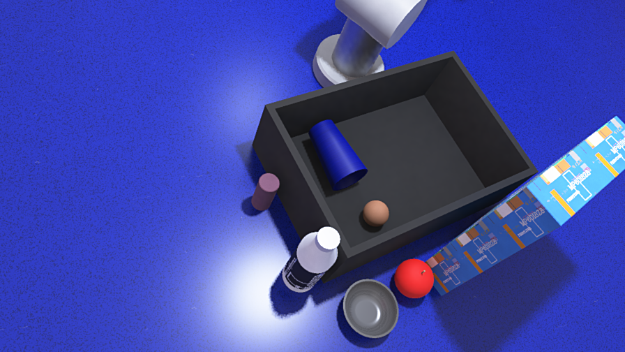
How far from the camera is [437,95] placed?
1040 millimetres

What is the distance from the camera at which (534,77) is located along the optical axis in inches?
46.55

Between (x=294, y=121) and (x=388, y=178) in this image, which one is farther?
(x=388, y=178)

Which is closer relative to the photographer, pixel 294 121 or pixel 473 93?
pixel 294 121

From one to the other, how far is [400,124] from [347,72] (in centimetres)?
13.8

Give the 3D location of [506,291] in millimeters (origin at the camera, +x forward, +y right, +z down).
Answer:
(920, 325, 194)

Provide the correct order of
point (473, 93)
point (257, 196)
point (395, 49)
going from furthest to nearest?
point (395, 49), point (473, 93), point (257, 196)

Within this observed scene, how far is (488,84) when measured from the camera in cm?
113.6

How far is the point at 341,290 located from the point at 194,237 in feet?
0.779

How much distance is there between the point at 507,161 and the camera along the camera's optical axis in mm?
938

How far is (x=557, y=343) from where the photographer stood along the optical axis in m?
0.900

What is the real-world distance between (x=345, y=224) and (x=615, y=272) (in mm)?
517

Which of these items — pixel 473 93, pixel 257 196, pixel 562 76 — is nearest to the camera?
pixel 257 196

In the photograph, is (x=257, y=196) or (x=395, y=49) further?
(x=395, y=49)

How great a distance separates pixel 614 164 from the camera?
0.696 meters

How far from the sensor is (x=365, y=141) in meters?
0.984

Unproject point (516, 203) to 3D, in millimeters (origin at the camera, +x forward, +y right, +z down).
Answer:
(666, 248, 34)

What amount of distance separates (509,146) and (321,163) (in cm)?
31.8

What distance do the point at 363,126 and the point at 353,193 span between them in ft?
0.468

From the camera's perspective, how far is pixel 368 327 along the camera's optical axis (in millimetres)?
823

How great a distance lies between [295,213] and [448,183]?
30.7 centimetres

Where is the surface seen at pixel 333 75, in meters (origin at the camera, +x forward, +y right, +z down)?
(0.993, 0.039, -0.183)

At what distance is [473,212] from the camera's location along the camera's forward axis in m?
0.966
